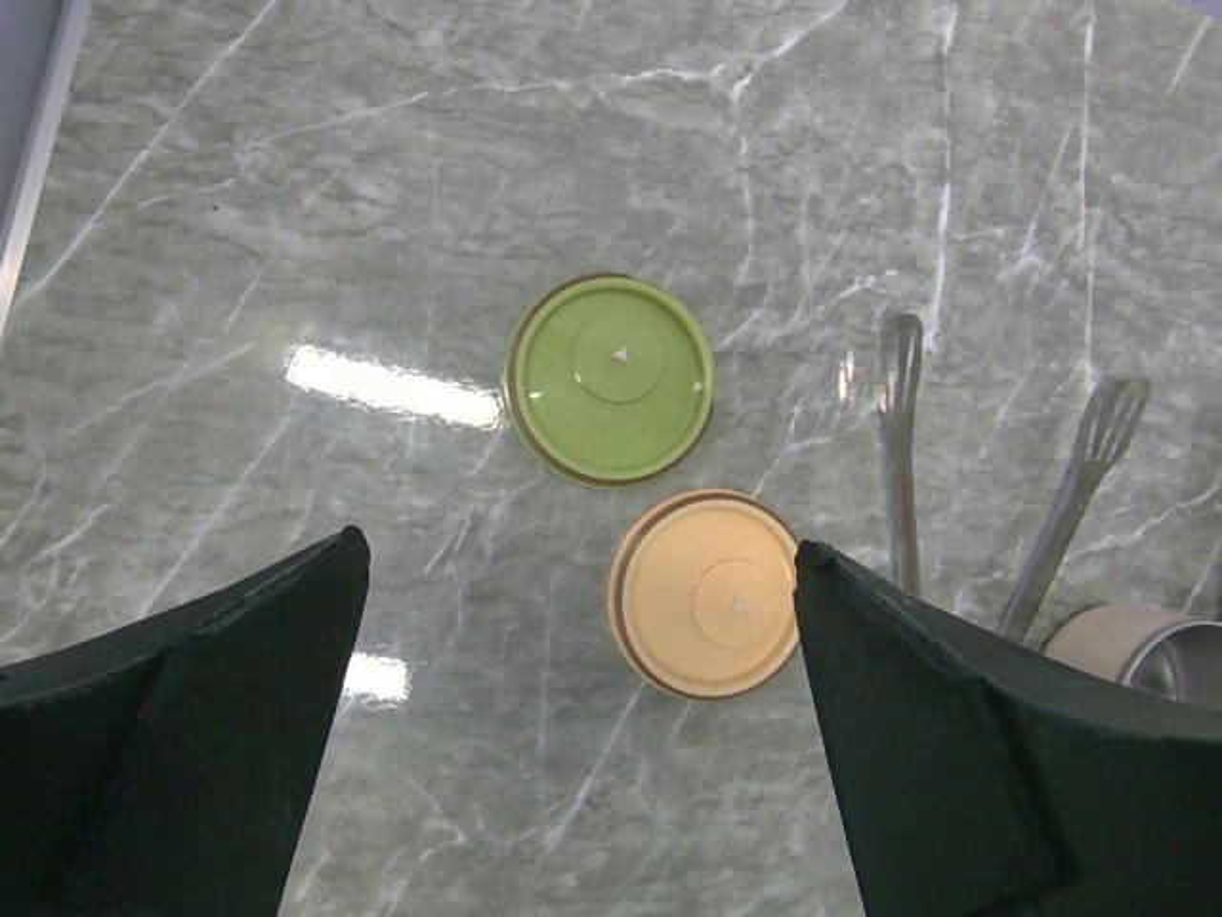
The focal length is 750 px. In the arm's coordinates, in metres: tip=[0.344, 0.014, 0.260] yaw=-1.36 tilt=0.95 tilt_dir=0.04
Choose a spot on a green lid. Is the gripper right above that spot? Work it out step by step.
Green lid: at (608, 367)
Going straight down, the gripper lands at: (491, 519)
Error right in the picture ≈ 0.058 m
Error up in the picture ≈ 0.080 m
Picture right, in the arm's axes = (cos(yaw), sin(yaw)) = (cos(-1.36), sin(-1.36)) = (0.209, -0.978)
Picture up, in the arm's axes = (-sin(yaw), cos(yaw)) = (0.978, 0.209)
Move = error right × picture right + error up × picture up = 0.058 × (0.209, -0.978) + 0.080 × (0.978, 0.209) = (0.090, -0.040) m
New position = tip + move = (0.344, 0.014) + (0.090, -0.040) = (0.434, -0.026) m
Distance to move = √(0.090² + (-0.040)²) = 0.098 m
Lined up (within 0.02 m)? 0.098 ≥ 0.02, so no
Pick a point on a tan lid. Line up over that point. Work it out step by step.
Tan lid: at (701, 572)
Going straight down, the gripper lands at: (491, 519)
Error right in the picture ≈ 0.112 m
Error up in the picture ≈ -0.027 m
Picture right, in the arm's axes = (cos(yaw), sin(yaw)) = (cos(-1.36), sin(-1.36)) = (0.209, -0.978)
Picture up, in the arm's axes = (-sin(yaw), cos(yaw)) = (0.978, 0.209)
Move = error right × picture right + error up × picture up = 0.112 × (0.209, -0.978) + (-0.027) × (0.978, 0.209) = (-0.003, -0.115) m
New position = tip + move = (0.344, 0.014) + (-0.003, -0.115) = (0.341, -0.101) m
Distance to move = √((-0.003)² + (-0.115)²) = 0.115 m
Lined up already (within 0.02 m)? 0.115 ≥ 0.02, so no
